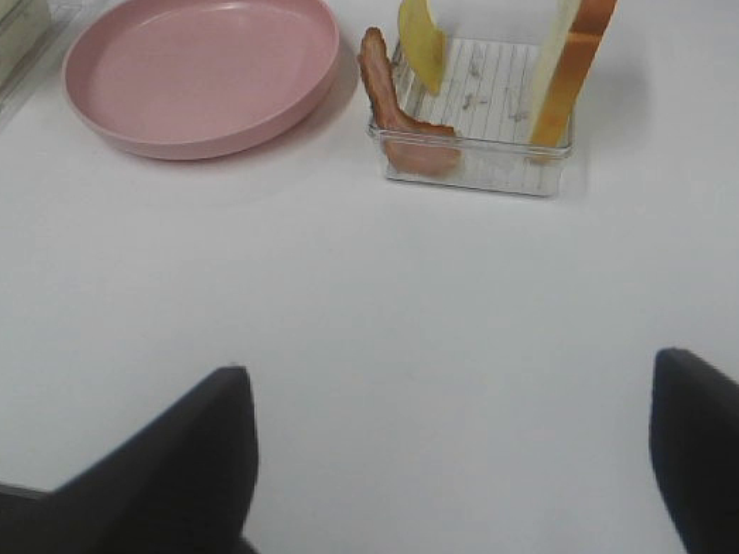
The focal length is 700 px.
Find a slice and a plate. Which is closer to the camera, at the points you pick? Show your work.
Slice: pixel (588, 0), depth ≈ 41.1 cm
Plate: pixel (198, 68), depth ≈ 56.1 cm
Depths: 41.1 < 56.1
Closer: slice
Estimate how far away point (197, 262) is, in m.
0.445
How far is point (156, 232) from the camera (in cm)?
46.1
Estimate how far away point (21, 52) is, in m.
0.575
